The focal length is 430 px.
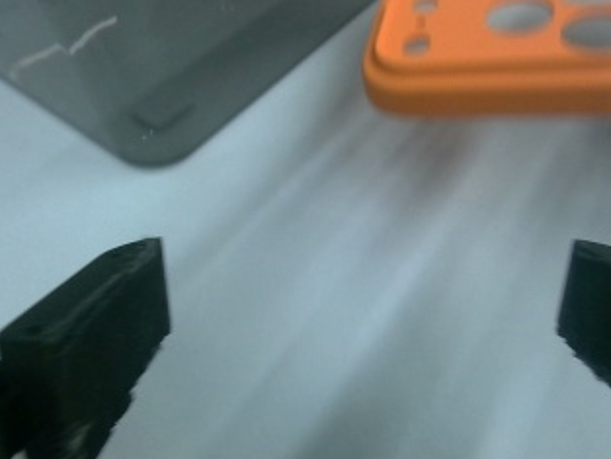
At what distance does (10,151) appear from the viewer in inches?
7.21

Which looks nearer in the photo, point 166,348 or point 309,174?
point 166,348

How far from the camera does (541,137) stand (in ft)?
0.654

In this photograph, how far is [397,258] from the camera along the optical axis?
16.3 cm

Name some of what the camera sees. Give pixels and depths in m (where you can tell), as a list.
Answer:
- box (127,63)
- case (516,53): 0.101 m

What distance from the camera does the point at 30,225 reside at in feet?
0.543

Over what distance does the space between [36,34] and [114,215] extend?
6.7 centimetres

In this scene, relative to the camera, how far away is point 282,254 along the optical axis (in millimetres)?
163

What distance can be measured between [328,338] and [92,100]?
153 millimetres

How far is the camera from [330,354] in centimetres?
14.4

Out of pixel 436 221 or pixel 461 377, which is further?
pixel 436 221

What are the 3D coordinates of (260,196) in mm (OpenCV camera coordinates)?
(-18, -14, 176)

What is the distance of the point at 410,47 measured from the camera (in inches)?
4.44

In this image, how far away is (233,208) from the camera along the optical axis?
0.173m

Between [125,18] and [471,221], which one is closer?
[125,18]

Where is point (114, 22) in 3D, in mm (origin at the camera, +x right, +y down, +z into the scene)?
(-65, -71, 147)

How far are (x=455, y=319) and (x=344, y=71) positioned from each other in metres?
0.137

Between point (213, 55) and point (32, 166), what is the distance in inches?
3.91
